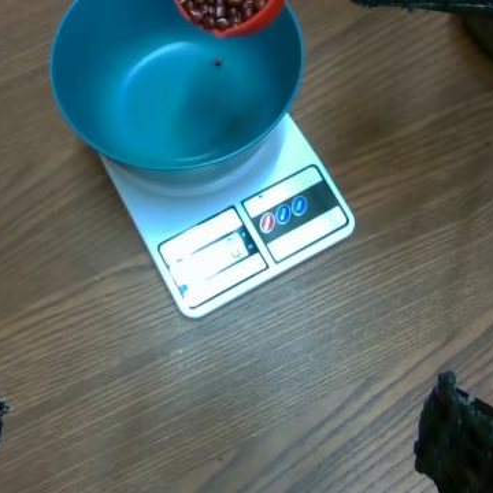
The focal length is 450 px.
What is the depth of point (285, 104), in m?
0.283
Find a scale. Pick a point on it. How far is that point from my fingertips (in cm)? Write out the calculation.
Where the fingertips would meet: pixel (212, 404), depth ≈ 9.5 cm
Scale: pixel (237, 219), depth ≈ 34.5 cm
Ahead = object depth - fingertip depth = 34.5 - 9.5 = 25.0 cm
Right of the fingertips ≈ 1.7 cm
Down from the fingertips ≈ -5.5 cm
Distance = √(ahead² + right² + down²) = √(25.0² + 1.7² + (-5.5)²) = 25.7 cm
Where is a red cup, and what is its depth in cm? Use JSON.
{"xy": [247, 25], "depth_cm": 23.8}
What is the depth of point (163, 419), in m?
0.327
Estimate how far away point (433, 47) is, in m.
0.409
